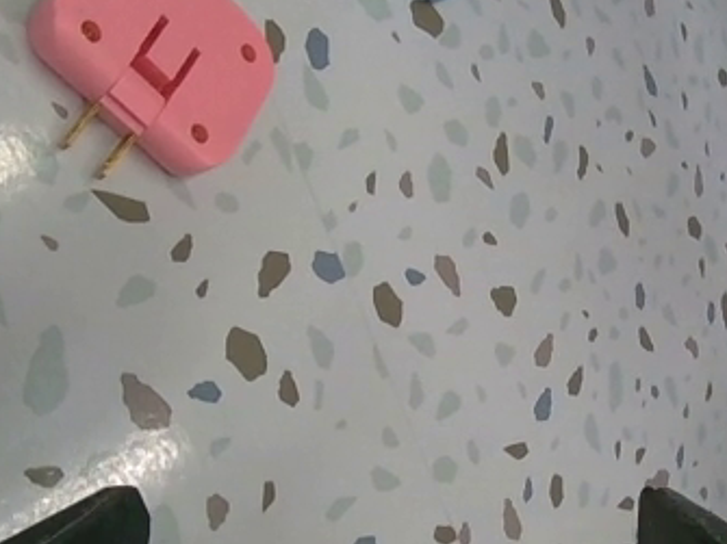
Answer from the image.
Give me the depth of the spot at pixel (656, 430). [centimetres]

47.6 centimetres

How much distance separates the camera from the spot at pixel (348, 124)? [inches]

13.1 inches

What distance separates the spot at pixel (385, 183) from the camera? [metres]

0.342 metres

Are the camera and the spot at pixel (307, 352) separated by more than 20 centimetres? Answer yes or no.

yes

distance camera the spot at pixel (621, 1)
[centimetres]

50.9 centimetres

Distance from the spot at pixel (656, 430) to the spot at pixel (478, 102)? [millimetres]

221 millimetres

